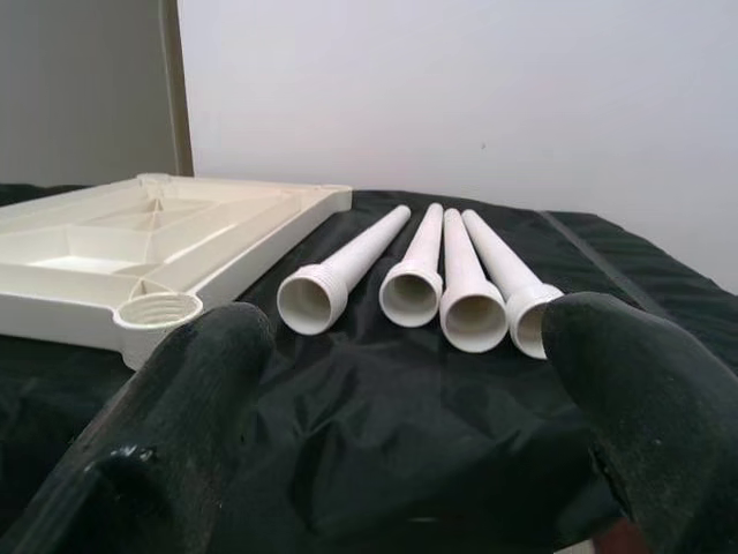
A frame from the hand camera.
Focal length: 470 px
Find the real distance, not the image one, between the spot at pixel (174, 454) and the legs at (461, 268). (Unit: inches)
Close to 11 inches.
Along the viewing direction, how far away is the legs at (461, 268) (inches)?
The legs at (461, 268) sits about 12 inches away.
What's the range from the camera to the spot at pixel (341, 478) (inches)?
Somewhere near 8 inches.
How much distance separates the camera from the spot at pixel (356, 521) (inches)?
Roughly 8 inches from the viewpoint.
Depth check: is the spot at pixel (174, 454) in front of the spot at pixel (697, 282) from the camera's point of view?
Yes.
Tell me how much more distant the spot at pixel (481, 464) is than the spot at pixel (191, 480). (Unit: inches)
Approximately 6 inches.
